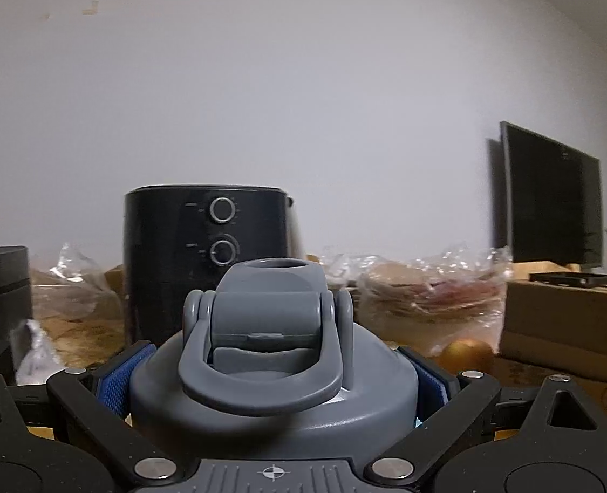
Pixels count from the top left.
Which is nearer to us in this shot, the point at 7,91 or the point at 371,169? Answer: the point at 7,91
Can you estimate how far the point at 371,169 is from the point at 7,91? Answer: approx. 102.8 cm
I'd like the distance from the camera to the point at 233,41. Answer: approx. 97.7 cm
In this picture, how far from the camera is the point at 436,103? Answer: approx. 127.5 cm
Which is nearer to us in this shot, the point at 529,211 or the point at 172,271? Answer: the point at 172,271
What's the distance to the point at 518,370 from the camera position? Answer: approx. 39.0 cm
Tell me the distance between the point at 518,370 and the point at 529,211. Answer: approx. 122.0 cm
